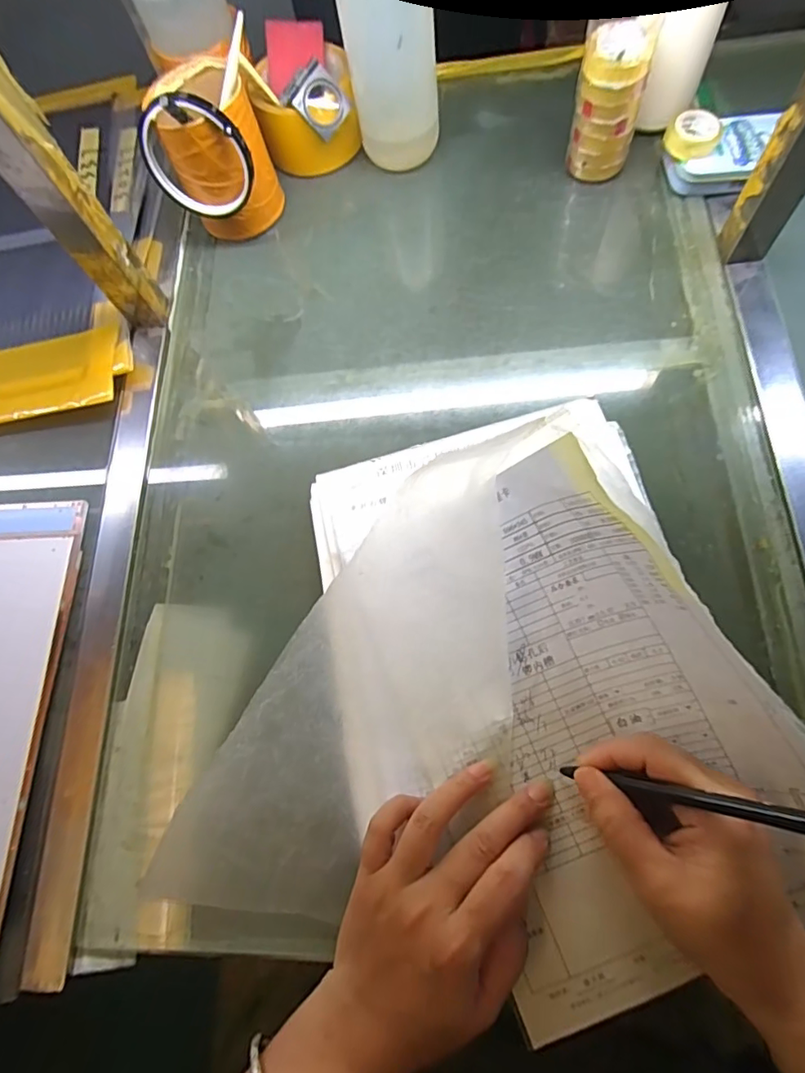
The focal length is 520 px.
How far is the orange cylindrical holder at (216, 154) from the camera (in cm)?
46.4
